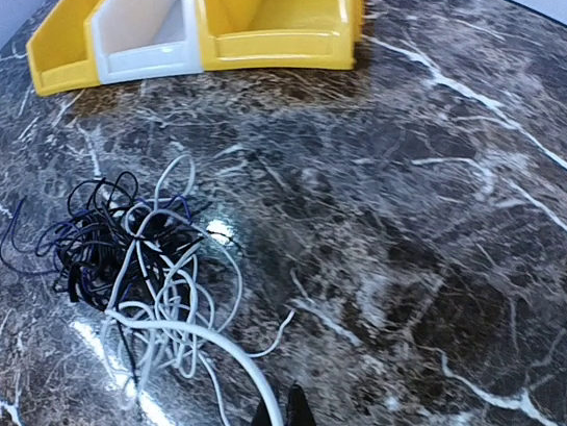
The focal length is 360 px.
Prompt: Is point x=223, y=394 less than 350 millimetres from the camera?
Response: Yes.

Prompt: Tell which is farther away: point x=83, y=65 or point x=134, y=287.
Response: Point x=83, y=65.

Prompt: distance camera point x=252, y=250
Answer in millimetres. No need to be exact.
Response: 228 millimetres.

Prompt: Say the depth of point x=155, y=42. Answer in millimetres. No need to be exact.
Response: 349 millimetres.

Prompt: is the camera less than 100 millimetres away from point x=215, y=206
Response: No.

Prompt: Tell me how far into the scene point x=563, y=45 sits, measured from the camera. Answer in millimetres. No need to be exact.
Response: 229 millimetres.

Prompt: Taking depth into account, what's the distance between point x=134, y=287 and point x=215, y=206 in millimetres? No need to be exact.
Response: 84 millimetres.

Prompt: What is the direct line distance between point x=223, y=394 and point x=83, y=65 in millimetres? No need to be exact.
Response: 325 millimetres.

